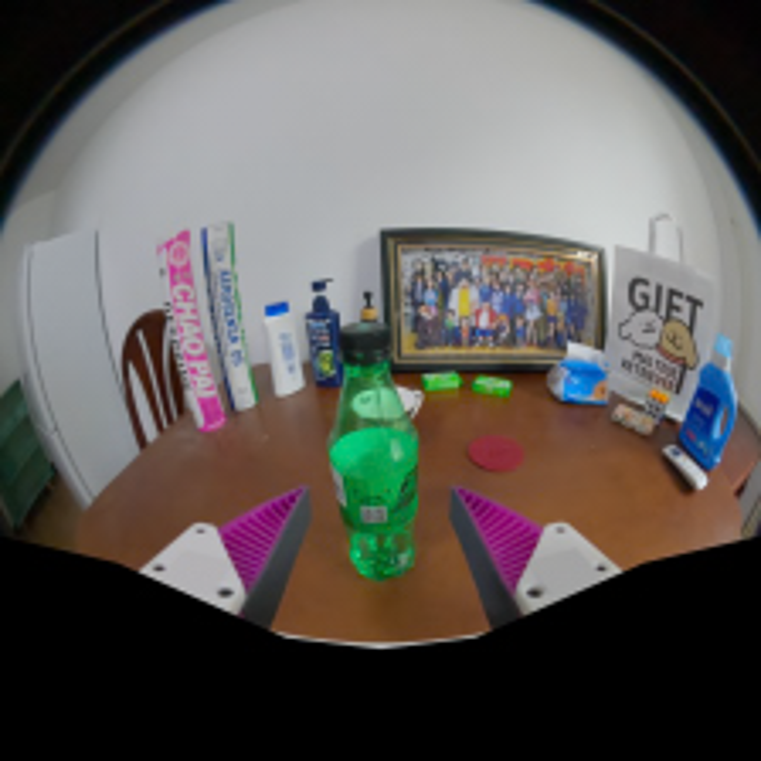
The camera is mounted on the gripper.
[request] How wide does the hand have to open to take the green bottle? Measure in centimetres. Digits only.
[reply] 5.5
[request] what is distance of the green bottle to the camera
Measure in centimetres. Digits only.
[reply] 18.1
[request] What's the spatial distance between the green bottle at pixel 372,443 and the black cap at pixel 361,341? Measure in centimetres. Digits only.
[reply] 6.3
